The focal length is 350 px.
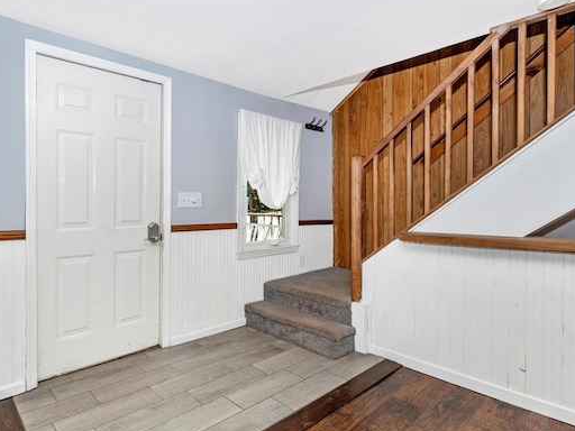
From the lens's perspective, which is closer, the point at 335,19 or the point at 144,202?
the point at 335,19

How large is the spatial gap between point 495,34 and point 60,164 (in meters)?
3.05

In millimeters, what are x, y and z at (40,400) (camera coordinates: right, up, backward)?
(-1534, -1149, -2072)

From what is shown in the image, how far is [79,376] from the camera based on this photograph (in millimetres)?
2382

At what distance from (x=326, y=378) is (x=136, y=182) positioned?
2048mm

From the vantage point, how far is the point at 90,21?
84.6 inches

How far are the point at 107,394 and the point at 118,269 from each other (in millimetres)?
886

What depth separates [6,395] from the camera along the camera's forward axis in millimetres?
2071

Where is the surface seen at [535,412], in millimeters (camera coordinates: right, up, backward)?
(1463, -1174, -2194)

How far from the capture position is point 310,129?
13.8 feet

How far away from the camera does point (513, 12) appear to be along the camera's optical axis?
225cm

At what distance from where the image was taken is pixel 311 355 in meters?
2.89

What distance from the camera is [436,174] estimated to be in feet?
11.1

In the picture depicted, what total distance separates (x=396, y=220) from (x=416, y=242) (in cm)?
102

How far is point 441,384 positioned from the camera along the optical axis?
2.50 metres

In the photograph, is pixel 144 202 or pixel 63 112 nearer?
pixel 63 112

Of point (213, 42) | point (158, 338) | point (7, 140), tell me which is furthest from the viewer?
point (158, 338)

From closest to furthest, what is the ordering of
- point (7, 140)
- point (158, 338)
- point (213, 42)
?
point (7, 140) → point (213, 42) → point (158, 338)

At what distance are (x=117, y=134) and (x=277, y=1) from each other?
4.90 ft

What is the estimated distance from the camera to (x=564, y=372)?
7.00ft

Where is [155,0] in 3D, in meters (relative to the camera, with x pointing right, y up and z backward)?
(-0.75, 1.21, -1.95)

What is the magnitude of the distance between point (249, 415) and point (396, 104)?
126 inches

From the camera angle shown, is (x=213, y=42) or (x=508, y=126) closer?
(x=213, y=42)
